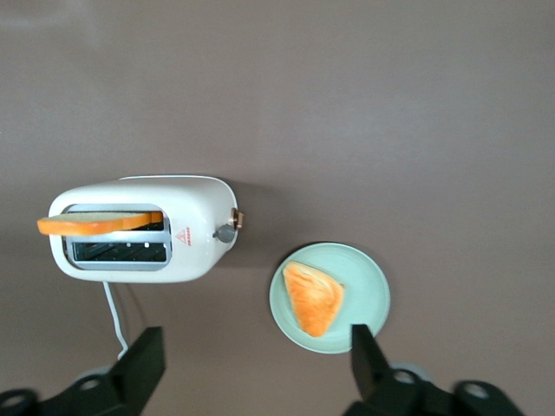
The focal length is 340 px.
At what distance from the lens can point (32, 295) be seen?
0.633m

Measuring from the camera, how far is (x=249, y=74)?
536 mm

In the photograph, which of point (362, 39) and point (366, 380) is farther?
point (362, 39)

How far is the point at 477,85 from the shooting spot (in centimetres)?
51.1

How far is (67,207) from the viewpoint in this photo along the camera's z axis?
421mm

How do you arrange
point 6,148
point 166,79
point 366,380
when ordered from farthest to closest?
point 6,148 → point 166,79 → point 366,380

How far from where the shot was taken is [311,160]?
551 mm

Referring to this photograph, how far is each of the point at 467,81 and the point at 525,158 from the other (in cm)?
15.4

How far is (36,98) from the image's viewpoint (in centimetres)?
57.0

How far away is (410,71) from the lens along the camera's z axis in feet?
1.693

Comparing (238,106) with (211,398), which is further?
(211,398)

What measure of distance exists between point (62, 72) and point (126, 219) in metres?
0.354

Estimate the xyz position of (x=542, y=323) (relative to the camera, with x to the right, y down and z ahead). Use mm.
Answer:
(444, 196, 562)

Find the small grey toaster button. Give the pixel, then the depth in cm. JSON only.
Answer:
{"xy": [226, 232], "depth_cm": 43.7}

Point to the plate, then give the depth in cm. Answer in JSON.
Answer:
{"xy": [373, 295], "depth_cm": 56.9}

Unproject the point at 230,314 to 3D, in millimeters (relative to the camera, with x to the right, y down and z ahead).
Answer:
(-93, 192, 607)

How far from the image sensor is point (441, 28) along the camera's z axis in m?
0.503

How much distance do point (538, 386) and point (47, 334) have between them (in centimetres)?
91.0

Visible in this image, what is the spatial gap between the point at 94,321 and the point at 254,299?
31.4 centimetres
